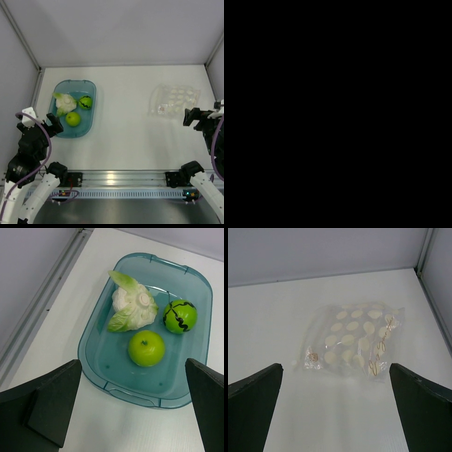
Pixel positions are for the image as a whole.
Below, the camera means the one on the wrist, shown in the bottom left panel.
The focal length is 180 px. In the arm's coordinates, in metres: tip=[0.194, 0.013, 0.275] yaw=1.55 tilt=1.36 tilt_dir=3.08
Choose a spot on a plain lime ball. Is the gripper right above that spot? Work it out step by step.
Plain lime ball: at (146, 347)
Where the gripper would land: (113, 407)
Offset right in the picture ≈ 0.058 m
Offset up in the picture ≈ 0.108 m
Picture right, in the arm's axes = (cos(yaw), sin(yaw)) = (cos(1.55), sin(1.55)) = (0.021, 1.000)
Picture up, in the arm's axes = (-sin(yaw), cos(yaw)) = (-1.000, 0.021)
Move = offset right * picture right + offset up * picture up = 0.058 * (0.021, 1.000) + 0.108 * (-1.000, 0.021) = (-0.107, 0.060) m
New position = tip + move = (0.194, 0.013) + (-0.107, 0.060) = (0.087, 0.073) m
Length of the move = sqrt((-0.107)^2 + 0.060^2) = 0.123 m
Lined up (within 0.02 m)? 0.123 >= 0.02, so no
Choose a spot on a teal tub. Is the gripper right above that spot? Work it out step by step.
Teal tub: at (199, 279)
Where the gripper would land: (113, 407)
Offset right in the picture ≈ 0.200 m
Offset up in the picture ≈ 0.305 m
Picture right, in the arm's axes = (cos(yaw), sin(yaw)) = (cos(1.55), sin(1.55)) = (0.021, 1.000)
Picture up, in the arm's axes = (-sin(yaw), cos(yaw)) = (-1.000, 0.021)
Move = offset right * picture right + offset up * picture up = 0.200 * (0.021, 1.000) + 0.305 * (-1.000, 0.021) = (-0.301, 0.206) m
New position = tip + move = (0.194, 0.013) + (-0.301, 0.206) = (-0.107, 0.219) m
Length of the move = sqrt((-0.301)^2 + 0.206^2) = 0.365 m
Lined up (within 0.02 m)? 0.365 >= 0.02, so no
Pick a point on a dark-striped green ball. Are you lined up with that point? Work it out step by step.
Dark-striped green ball: at (180, 316)
Where the gripper would land: (113, 407)
Offset right in the picture ≈ 0.134 m
Offset up in the picture ≈ 0.186 m
Picture right, in the arm's axes = (cos(yaw), sin(yaw)) = (cos(1.55), sin(1.55)) = (0.021, 1.000)
Picture up, in the arm's axes = (-sin(yaw), cos(yaw)) = (-1.000, 0.021)
Move = offset right * picture right + offset up * picture up = 0.134 * (0.021, 1.000) + 0.186 * (-1.000, 0.021) = (-0.183, 0.138) m
New position = tip + move = (0.194, 0.013) + (-0.183, 0.138) = (0.011, 0.151) m
Length of the move = sqrt((-0.183)^2 + 0.138^2) = 0.229 m
Lined up (within 0.02 m)? 0.229 >= 0.02, so no
